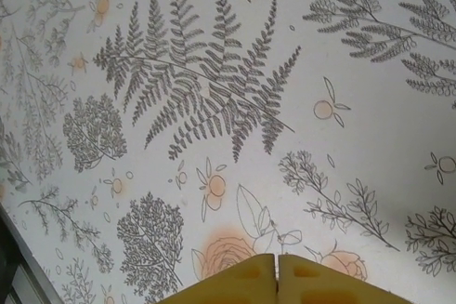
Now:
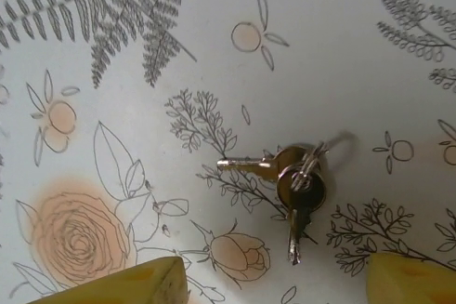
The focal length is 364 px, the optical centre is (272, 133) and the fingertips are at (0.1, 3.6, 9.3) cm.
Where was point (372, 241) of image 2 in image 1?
[443, 242]
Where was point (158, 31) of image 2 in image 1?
[269, 118]
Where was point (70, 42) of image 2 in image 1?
[219, 137]
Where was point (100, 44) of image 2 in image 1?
[237, 134]
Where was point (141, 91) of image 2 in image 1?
[263, 159]
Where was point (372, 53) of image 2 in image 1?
[407, 101]
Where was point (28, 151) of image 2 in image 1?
[198, 212]
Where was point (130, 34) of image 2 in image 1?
[253, 124]
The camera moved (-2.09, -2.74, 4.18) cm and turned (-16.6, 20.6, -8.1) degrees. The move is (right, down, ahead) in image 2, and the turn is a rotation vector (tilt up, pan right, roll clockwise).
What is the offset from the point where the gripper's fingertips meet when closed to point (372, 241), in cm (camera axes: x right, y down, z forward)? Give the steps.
Match in image 1: (443, 242)
Lens distortion: small
Without the rotation = (443, 242) rotated by (16.6, -20.6, 8.1) degrees = (289, 140)
Parallax in y = 140 - 241 = -101 px
Pixels from centre = 140 - 133 = 7 px
Depth = (focal length · move down - pixels from centre · move ahead) / parallax = (364 · (-2.74) - 7 · 4.18) / (-101) = (-997.36 - 29.26) / (-101) = -1026.62 / (-101) = 10.2 cm
Right of the camera = (x - centre x) · depth / focal length = (372 - 272) · 10.2 / 364 = 2.8 cm
Down from the camera = (y - centre y) · depth / focal length = (241 - 133) · 10.2 / 364 = 3.0 cm
From the fingertips = (right, down, depth) - fingertips = (2.8, 3.0, 10.2) - (0.1, 3.6, 9.3) = (2.7, -0.6, 0.9) cm
Between the fingers? maybe
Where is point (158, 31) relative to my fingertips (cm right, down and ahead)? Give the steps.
Match in image 1: (269, 118)
Lens distortion: small
Without the rotation = (269, 118) rotated by (16.6, -20.6, 8.1) degrees = (138, -9)
Parallax in y = -9 - 31 = -40 px
Pixels from centre = -9 - 133 = -142 px
Depth = (focal length · move down - pixels from centre · move ahead) / parallax = (364 · (-2.74) - (-142) · 4.18) / (-40) = (-997.36 - (-593.56)) / (-40) = -403.8 / (-40) = 10.1 cm
Right of the camera = (x - centre x) · depth / focal length = (158 - 272) · 10.1 / 364 = -3.2 cm
Down from the camera = (y - centre y) · depth / focal length = (31 - 133) · 10.1 / 364 = -2.8 cm
From the fingertips = (right, down, depth) - fingertips = (-3.2, -2.8, 10.1) - (0.1, 3.6, 9.3) = (-3.3, -6.4, 0.8) cm
Between the fingers? no
